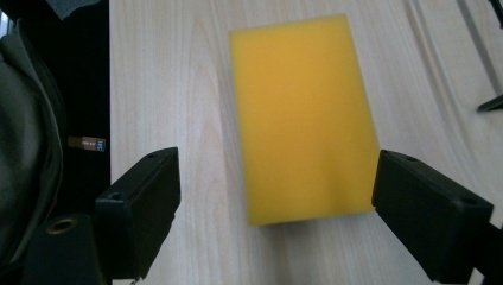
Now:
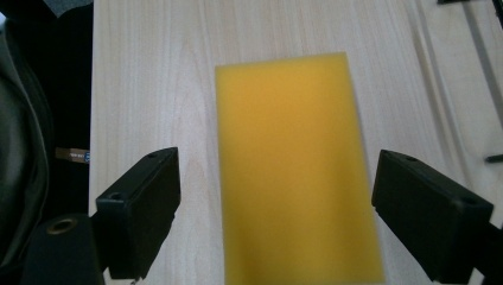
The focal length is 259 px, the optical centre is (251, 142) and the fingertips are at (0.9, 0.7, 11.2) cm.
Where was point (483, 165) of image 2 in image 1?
[475, 115]
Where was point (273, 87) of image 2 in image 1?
[282, 47]
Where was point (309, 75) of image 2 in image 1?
[314, 37]
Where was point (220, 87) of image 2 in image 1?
[233, 51]
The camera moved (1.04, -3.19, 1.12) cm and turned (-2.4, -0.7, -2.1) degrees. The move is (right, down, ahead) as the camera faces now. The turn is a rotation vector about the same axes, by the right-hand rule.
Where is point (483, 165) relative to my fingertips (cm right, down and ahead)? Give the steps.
Match in image 1: (475, 115)
Lens distortion: small
Corrected for the turn = (475, 115) rotated by (2.4, 0.7, 2.1) degrees = (483, 112)
Parallax in y = 112 - 165 = -53 px
Pixels from centre = 112 - 142 = -30 px
Depth = (focal length * move down - pixels from centre * move ahead) / parallax = (259 * (-3.19) - (-30) * 1.12) / (-53) = (-826.21 - (-33.6)) / (-53) = -792.61 / (-53) = 15.0 cm
Right of the camera: about 13.6 cm
Down from the camera: about 1.4 cm
From the fingertips = (right, down, depth) - fingertips = (13.6, 1.4, 15.0) - (0.9, 0.7, 11.2) = (12.7, 0.7, 3.8) cm
Between the fingers? no
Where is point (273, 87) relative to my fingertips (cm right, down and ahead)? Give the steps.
Match in image 1: (282, 47)
Lens distortion: small
Corrected for the turn = (282, 47) rotated by (2.4, 0.7, 2.1) degrees = (289, 36)
Parallax in y = 36 - 87 = -51 px
Pixels from centre = 36 - 142 = -106 px
Depth = (focal length * move down - pixels from centre * move ahead) / parallax = (259 * (-3.19) - (-106) * 1.12) / (-51) = (-826.21 - (-118.72)) / (-51) = -707.49 / (-51) = 13.9 cm
Right of the camera = (x - centre x) * depth / focal length = (273 - 251) * 13.9 / 259 = 1.2 cm
Down from the camera = (y - centre y) * depth / focal length = (87 - 142) * 13.9 / 259 = -3.0 cm
From the fingertips = (right, down, depth) - fingertips = (1.2, -3.0, 13.9) - (0.9, 0.7, 11.2) = (0.3, -3.7, 2.7) cm
Between the fingers? no
